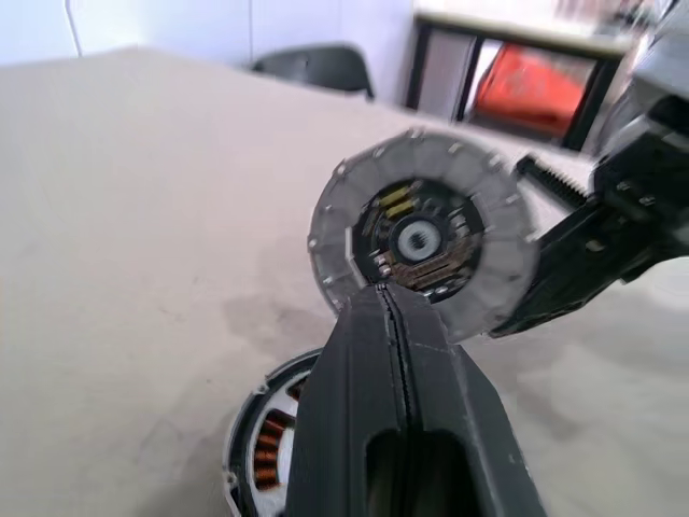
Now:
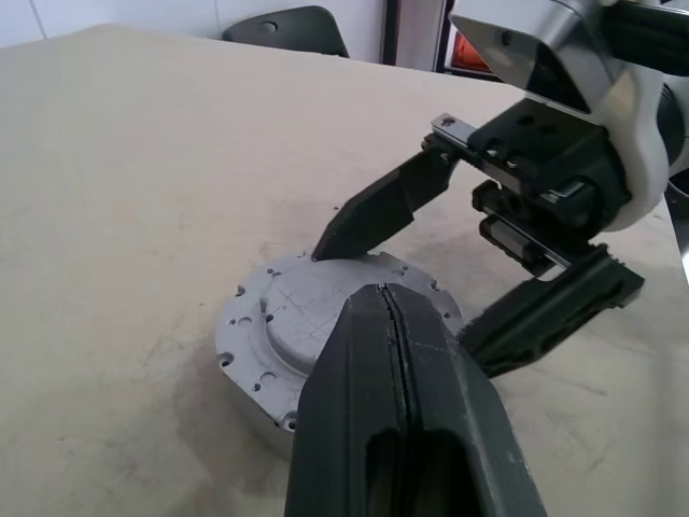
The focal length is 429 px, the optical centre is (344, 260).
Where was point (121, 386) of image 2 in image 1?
[107, 482]
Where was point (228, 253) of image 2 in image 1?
[241, 322]
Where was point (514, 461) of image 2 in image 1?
on the gripper
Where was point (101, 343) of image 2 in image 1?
[93, 422]
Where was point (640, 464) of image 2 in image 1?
out of view
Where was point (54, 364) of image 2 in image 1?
[36, 445]
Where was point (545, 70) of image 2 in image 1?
moved
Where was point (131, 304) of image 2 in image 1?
[131, 375]
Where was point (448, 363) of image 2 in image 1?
on the gripper
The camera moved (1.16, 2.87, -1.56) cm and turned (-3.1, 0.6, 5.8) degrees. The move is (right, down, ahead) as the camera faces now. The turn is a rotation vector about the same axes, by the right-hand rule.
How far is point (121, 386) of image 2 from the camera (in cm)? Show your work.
Match in image 1: (107, 482)
Lens distortion: small
With the camera's turn undone = (107, 482) rotated by (3.1, -0.6, -5.8) degrees = (130, 477)
Parallax in y = 477 - 386 = 91 px
Pixels from centre = 477 - 260 = 217 px
Depth = (focal length * move down - pixels from centre * move ahead) / parallax = (429 * 2.87 - 217 * (-1.56)) / 91 = (1231.23 - (-338.52)) / 91 = 1569.75 / 91 = 17.2 cm
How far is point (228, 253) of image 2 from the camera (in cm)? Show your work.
Match in image 1: (241, 322)
Lens distortion: small
With the camera's turn undone = (241, 322) rotated by (3.1, -0.6, -5.8) degrees = (243, 309)
Parallax in y = 309 - 253 = 56 px
Pixels from centre = 309 - 260 = 49 px
Depth = (focal length * move down - pixels from centre * move ahead) / parallax = (429 * 2.87 - 49 * (-1.56)) / 56 = (1231.23 - (-76.44)) / 56 = 1307.67 / 56 = 23.4 cm
